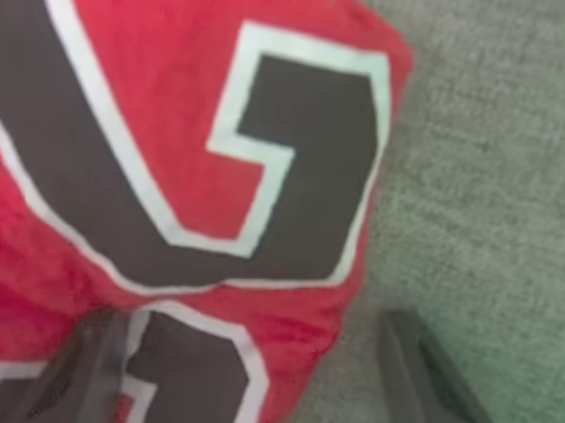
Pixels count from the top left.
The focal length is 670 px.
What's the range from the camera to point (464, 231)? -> 8.4 centimetres
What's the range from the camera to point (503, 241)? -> 8.3 centimetres
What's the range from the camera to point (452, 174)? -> 8.5 centimetres
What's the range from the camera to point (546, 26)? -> 8.3 centimetres
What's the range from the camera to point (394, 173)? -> 8.8 centimetres
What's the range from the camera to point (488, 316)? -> 8.3 centimetres
